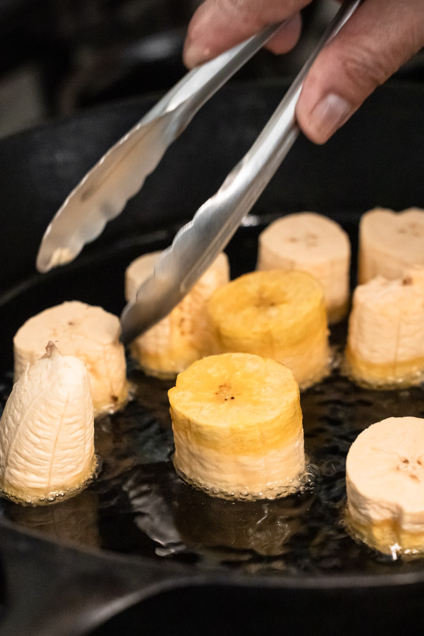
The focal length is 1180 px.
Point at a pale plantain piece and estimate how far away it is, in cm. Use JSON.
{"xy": [237, 427], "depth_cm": 32.2}
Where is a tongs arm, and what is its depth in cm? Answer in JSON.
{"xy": [136, 156], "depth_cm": 35.4}
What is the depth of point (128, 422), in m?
0.364
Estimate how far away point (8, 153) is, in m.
0.425
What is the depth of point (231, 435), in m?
0.323
